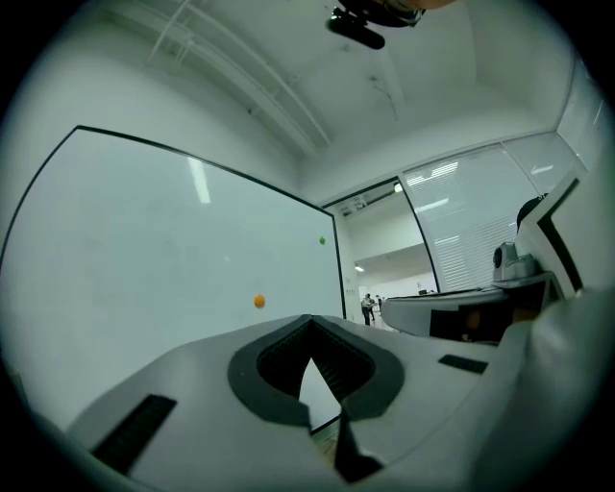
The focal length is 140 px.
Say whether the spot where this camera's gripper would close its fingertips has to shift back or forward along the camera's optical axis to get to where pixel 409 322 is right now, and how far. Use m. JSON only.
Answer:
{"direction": "back", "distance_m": 0.026}

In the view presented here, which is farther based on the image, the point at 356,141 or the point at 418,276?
the point at 418,276

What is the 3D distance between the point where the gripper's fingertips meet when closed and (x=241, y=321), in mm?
299

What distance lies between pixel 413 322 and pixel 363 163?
1.861 m

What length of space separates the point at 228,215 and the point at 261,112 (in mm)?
2026

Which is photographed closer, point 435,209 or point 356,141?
point 435,209

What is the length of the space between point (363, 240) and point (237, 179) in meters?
3.143

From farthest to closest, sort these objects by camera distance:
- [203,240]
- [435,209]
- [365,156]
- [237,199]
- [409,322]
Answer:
[365,156], [435,209], [237,199], [203,240], [409,322]

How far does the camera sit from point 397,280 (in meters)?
2.899

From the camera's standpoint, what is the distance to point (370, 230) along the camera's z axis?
124.74 inches

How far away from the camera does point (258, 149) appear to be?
146.3 cm

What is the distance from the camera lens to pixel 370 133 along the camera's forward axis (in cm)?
158.9

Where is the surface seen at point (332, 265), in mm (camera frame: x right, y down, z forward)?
(101, 89, 601)

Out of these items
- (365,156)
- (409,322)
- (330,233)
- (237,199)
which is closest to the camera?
(409,322)

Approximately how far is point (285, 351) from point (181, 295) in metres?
0.322

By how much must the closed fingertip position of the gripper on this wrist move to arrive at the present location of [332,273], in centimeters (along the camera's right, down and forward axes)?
(8.6, 6.4, 47.0)

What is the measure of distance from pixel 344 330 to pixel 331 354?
0.057 ft

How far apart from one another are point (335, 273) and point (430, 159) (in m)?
1.523

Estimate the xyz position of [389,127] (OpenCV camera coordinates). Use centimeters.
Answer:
(105.0, -153.2, 143.9)

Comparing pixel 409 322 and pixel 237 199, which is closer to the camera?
pixel 409 322

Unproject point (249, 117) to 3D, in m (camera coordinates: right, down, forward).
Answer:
(-0.759, -1.619, 1.420)

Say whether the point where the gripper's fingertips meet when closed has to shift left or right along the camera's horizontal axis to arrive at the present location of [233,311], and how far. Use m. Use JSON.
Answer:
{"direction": "left", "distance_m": 0.191}

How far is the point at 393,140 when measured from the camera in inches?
54.06

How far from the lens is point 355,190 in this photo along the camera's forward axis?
4.903ft

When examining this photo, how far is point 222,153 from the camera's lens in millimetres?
1034

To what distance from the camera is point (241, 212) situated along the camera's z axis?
16.28 inches

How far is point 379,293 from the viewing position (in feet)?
10.029
